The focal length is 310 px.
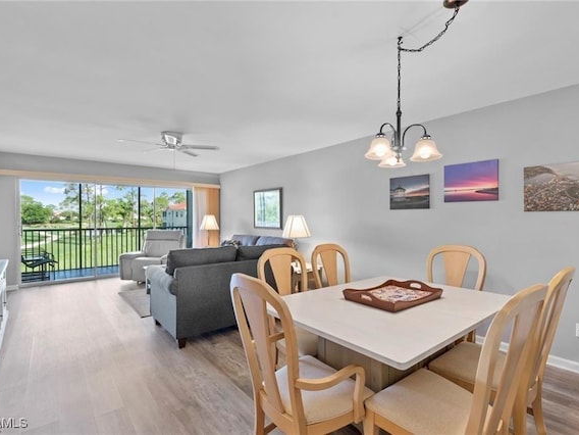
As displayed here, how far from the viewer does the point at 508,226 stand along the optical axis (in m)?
2.93

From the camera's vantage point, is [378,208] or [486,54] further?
[378,208]

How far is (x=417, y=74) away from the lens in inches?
94.1

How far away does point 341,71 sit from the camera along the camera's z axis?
2342 mm

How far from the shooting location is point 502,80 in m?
2.50

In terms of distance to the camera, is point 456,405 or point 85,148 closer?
point 456,405

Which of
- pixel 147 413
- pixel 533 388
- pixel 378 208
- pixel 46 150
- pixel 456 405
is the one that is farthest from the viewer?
pixel 46 150

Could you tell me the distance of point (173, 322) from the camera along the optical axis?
2963 millimetres

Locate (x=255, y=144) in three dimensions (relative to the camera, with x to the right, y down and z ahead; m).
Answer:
(-0.51, -1.09, 4.64)

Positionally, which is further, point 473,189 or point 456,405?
point 473,189

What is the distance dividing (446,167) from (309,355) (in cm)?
255

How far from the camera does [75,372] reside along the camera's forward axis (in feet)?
7.99

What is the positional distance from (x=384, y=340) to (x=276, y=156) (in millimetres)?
4615

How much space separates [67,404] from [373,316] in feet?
6.84

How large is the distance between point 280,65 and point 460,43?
3.83ft

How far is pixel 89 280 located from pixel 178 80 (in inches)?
196

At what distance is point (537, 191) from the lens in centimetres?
275

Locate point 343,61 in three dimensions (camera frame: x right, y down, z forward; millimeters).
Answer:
(374, -1090, 2183)

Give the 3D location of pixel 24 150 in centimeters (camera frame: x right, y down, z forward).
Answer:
(-429, -108, 492)

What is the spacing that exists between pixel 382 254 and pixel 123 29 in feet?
11.4

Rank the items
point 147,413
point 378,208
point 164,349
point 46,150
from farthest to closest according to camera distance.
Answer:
point 46,150 > point 378,208 > point 164,349 > point 147,413

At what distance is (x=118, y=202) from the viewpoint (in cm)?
648

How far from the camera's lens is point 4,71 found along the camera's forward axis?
2252mm
